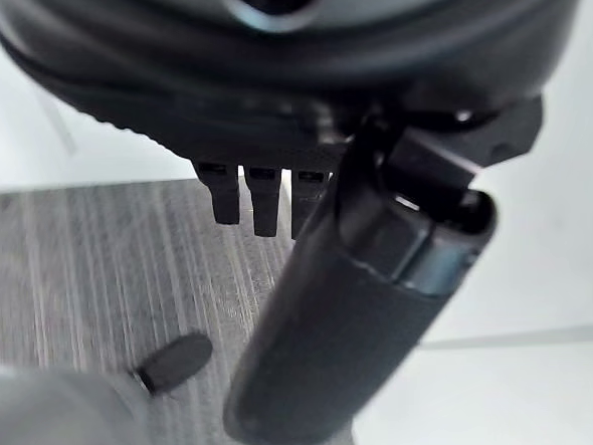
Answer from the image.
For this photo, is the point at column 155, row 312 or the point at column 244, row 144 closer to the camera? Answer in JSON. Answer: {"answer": "point at column 244, row 144"}
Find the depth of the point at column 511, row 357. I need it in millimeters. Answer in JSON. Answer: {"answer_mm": 276}
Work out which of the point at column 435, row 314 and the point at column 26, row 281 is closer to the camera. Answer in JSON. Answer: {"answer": "point at column 435, row 314"}
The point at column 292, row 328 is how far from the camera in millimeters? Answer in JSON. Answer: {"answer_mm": 68}
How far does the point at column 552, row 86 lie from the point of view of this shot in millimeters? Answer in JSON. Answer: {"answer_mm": 219}
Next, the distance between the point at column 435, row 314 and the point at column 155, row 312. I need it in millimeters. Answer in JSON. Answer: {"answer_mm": 616}
